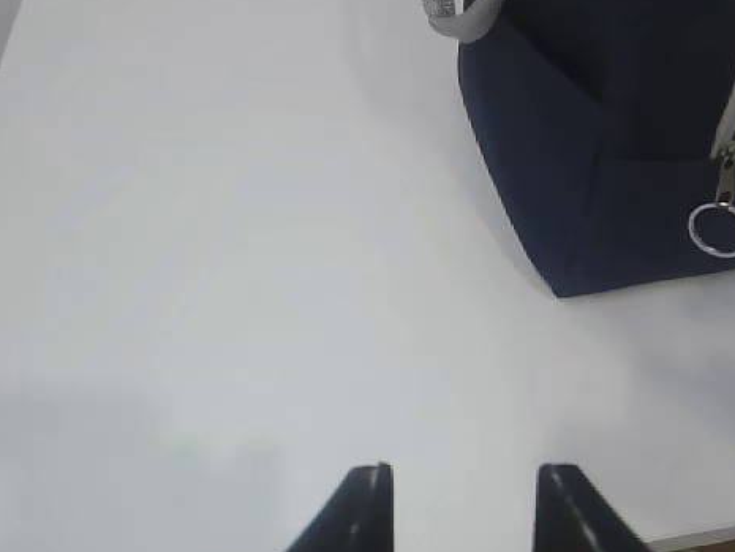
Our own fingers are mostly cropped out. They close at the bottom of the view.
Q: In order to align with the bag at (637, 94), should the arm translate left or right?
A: Right.
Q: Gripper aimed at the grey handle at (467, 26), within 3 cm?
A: No.
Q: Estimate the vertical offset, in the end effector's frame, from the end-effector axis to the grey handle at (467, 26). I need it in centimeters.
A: 7.1 cm up.
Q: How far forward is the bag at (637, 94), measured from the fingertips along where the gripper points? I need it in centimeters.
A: About 23.0 cm.
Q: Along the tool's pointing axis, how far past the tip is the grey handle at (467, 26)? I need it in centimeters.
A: About 30.2 cm.
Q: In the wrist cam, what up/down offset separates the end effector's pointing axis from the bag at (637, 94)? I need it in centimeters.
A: 4.6 cm up.
